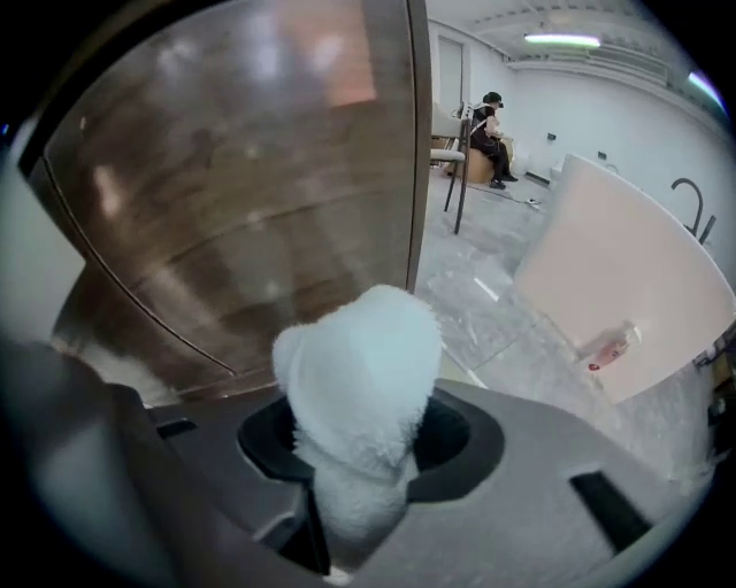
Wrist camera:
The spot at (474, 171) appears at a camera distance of 82.0 inches.
